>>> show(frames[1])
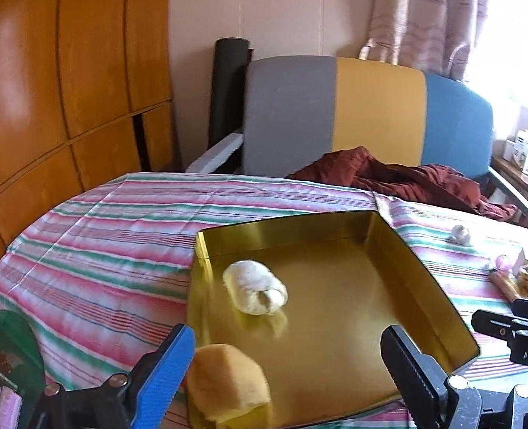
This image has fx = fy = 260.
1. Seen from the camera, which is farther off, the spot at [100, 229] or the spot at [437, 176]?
The farther one is the spot at [437, 176].
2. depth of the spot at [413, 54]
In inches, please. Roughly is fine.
Approximately 36 inches.
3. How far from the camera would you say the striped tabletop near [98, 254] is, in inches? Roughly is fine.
The depth is 16 inches.
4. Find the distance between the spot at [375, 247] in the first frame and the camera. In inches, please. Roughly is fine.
It's roughly 15 inches from the lens.
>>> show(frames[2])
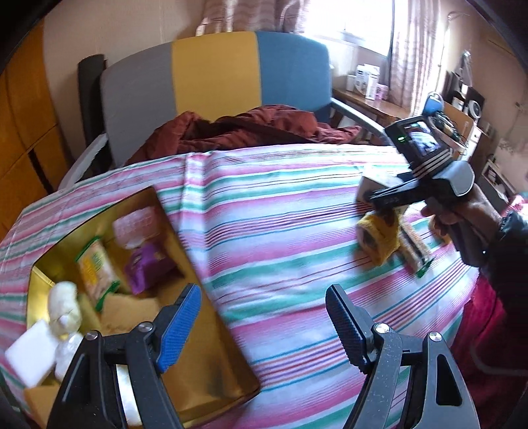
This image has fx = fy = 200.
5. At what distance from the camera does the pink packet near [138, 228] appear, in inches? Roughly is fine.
9 inches, roughly.
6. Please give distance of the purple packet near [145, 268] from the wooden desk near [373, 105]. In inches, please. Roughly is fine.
Best guess: 46 inches.
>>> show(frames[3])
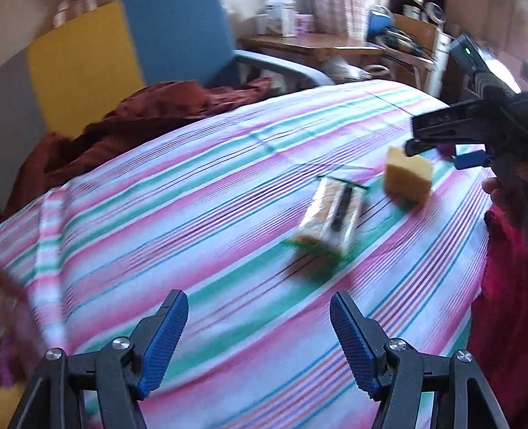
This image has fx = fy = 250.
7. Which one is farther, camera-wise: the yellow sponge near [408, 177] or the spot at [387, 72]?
That's the spot at [387, 72].
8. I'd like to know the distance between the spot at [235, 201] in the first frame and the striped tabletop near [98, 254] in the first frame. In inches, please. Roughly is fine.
Roughly 12 inches.
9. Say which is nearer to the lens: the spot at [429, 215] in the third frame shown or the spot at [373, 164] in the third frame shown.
The spot at [429, 215] in the third frame shown is closer.
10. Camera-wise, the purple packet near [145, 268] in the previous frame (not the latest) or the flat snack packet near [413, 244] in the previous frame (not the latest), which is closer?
It's the purple packet.
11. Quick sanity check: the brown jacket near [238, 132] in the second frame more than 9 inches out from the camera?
yes
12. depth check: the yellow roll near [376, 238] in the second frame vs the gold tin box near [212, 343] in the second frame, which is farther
My answer is the yellow roll.
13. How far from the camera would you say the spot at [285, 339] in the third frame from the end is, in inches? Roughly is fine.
Roughly 10 inches.
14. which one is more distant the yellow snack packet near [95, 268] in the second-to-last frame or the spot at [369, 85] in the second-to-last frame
Farther: the spot at [369, 85] in the second-to-last frame
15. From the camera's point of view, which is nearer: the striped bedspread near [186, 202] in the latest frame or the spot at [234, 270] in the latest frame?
It looks like the spot at [234, 270] in the latest frame is nearer.
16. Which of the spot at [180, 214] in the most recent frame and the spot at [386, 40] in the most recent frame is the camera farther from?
Farther: the spot at [386, 40] in the most recent frame
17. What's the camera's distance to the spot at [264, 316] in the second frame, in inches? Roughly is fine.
7 inches.
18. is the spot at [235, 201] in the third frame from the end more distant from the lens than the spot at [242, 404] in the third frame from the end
yes
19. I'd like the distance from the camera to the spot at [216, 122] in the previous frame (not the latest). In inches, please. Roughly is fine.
The spot at [216, 122] in the previous frame (not the latest) sits about 20 inches away.
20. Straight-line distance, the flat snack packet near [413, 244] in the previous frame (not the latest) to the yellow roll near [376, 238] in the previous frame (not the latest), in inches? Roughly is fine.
I get 3 inches.
